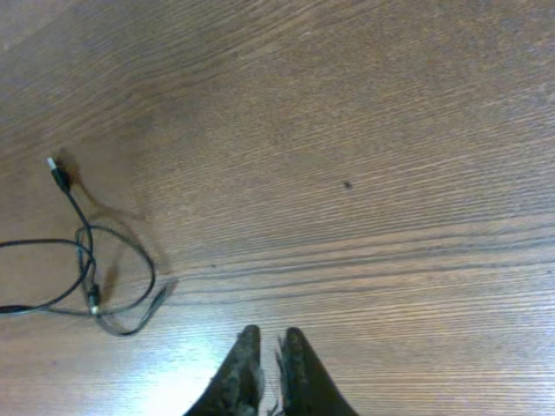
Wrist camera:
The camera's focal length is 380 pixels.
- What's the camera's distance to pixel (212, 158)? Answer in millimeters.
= 283
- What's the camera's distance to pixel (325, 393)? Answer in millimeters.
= 61
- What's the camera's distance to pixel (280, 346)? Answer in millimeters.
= 288
